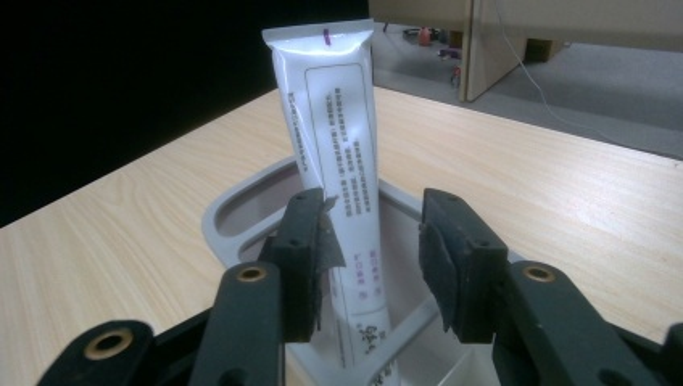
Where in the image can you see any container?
(244, 200)
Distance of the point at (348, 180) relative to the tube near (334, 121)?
2.3 centimetres
